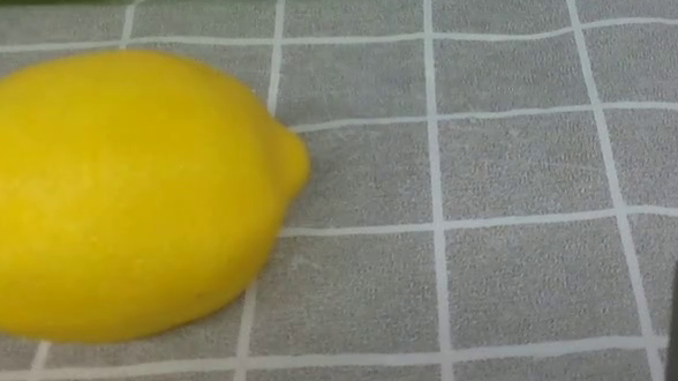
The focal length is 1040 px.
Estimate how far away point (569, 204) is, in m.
0.276
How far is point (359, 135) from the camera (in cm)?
29.7
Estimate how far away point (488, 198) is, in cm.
27.8
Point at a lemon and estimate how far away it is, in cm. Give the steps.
Location: (97, 189)
Edges: (100, 53), (100, 342)
Apparent size = 342 − 53 = 289 px
Actual size ≈ 6.4 cm
Distance from the camera = focal length × actual size / apparent size = 1040 × 6.4 / 289 = 23.0 cm
